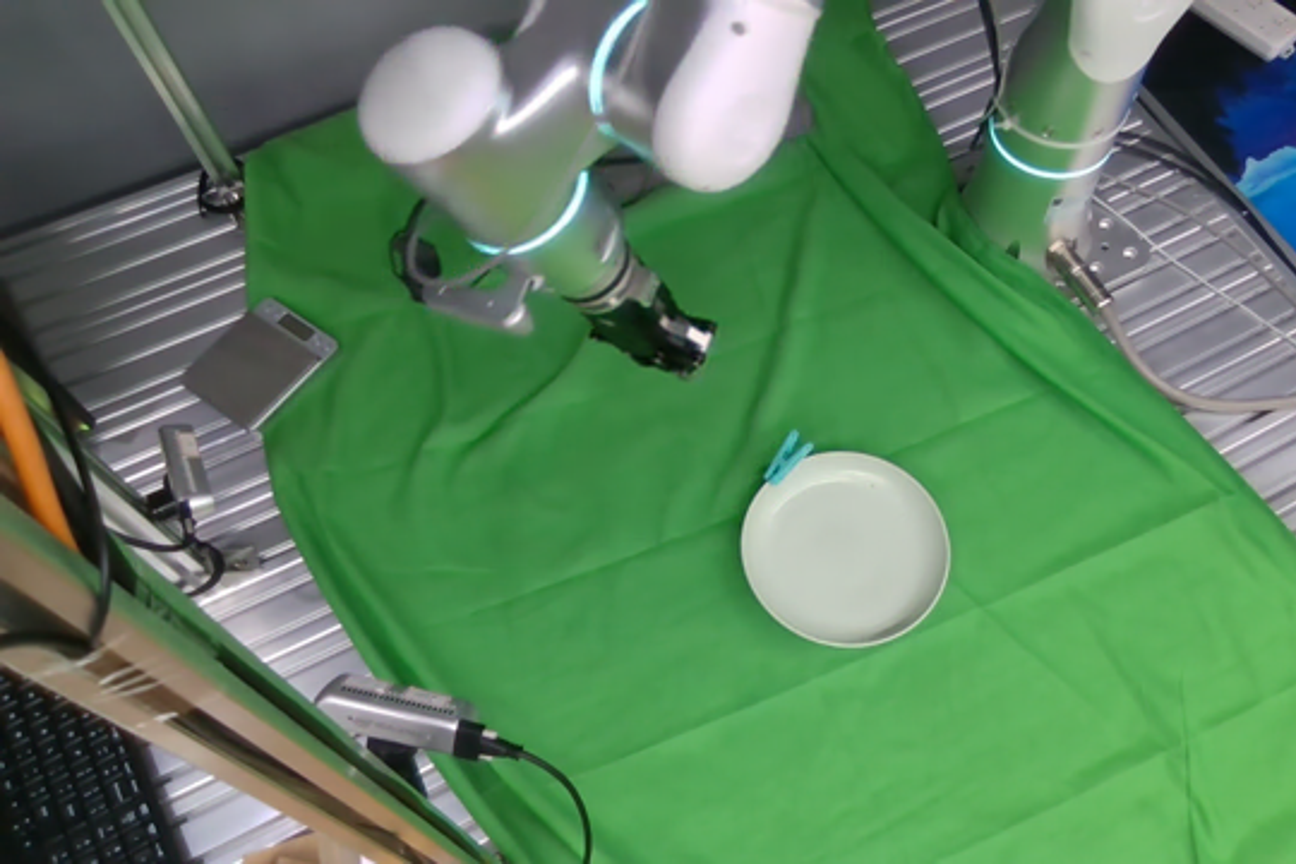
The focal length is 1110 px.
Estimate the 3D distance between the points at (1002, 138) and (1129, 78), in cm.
13.7
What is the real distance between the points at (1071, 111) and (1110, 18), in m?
0.118
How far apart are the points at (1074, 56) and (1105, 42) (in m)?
0.032
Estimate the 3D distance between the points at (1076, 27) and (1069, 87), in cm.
7.4
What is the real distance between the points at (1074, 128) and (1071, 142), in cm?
1.9
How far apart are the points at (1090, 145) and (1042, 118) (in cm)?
6.0
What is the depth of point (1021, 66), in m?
1.011
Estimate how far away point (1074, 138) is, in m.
1.035
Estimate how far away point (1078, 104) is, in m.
0.998
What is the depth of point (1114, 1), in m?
0.882
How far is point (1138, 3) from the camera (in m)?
0.893
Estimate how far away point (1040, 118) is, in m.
1.026
